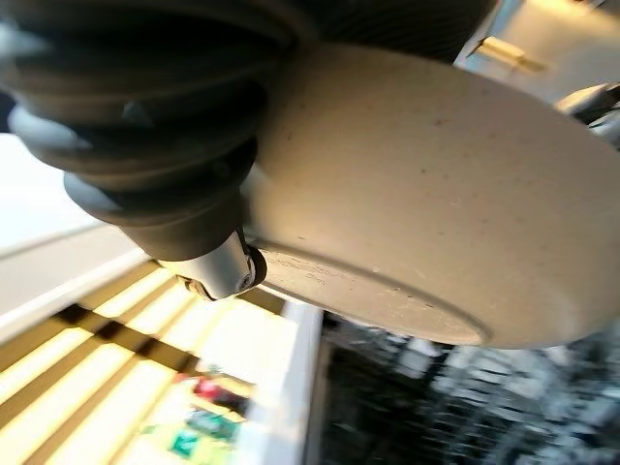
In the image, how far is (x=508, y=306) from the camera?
11.5 cm

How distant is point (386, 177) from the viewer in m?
0.08

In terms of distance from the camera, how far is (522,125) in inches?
2.55

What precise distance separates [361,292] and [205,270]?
0.301 feet

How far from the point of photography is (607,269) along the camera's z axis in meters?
0.09

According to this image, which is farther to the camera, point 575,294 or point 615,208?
point 575,294

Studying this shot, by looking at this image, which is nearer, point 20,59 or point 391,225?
point 20,59

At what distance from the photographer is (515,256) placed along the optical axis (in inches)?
3.56

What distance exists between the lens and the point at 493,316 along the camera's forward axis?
119 millimetres

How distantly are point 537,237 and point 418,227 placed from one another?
30 millimetres

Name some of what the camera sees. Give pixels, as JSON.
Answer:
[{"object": "plate", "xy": [436, 212]}]

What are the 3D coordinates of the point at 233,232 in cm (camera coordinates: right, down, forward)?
(-2.1, -0.5, 10.4)

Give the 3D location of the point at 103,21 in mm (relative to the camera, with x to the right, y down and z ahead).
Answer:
(-28, -33, 44)

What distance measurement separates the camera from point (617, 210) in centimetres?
7.3

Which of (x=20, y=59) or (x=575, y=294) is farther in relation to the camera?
(x=575, y=294)

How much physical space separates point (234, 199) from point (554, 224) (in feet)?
0.28

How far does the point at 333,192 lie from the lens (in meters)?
0.09
